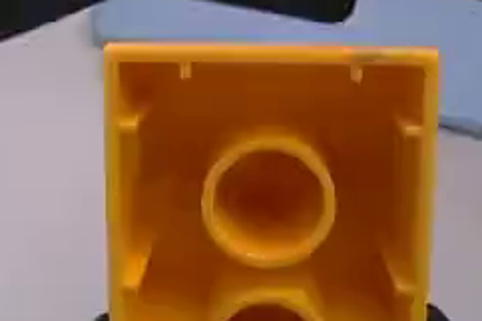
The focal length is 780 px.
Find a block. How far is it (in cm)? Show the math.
Position in the image: (271, 166)
Endpoints: (110, 292), (427, 292)
Apparent span = 427 - 110 = 317 px
Real span: about 3.2 cm
Distance = focal length * real span / apparent span = 780 * 3.2 / 317 = 7.9 cm
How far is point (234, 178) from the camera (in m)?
0.084
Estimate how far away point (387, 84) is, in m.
0.080
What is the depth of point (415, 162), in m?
0.079
